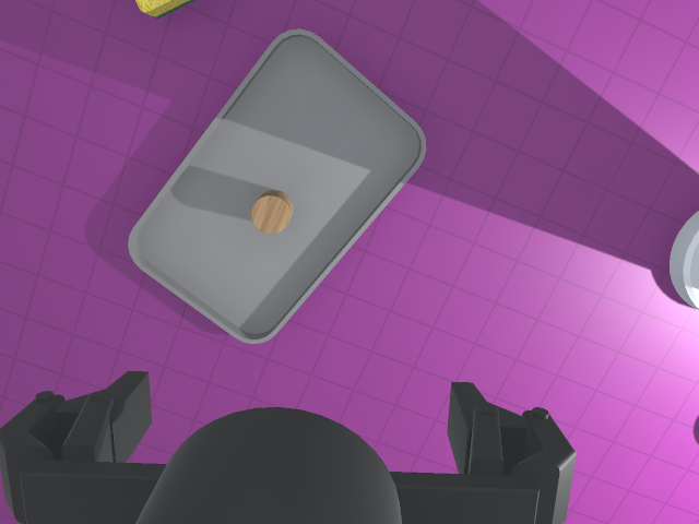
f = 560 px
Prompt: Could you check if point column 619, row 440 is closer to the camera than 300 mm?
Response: No.

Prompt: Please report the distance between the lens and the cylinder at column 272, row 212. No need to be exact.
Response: 364 mm.

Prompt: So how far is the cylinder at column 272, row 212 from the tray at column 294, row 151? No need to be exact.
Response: 47 mm.

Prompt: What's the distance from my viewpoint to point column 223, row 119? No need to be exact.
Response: 372 mm.

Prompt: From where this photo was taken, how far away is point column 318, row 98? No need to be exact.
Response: 370 mm.

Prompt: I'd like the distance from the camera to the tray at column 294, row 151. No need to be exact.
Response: 379 mm.

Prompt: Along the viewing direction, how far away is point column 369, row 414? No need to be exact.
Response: 437 mm.

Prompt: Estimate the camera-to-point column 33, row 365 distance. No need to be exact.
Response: 421 mm.

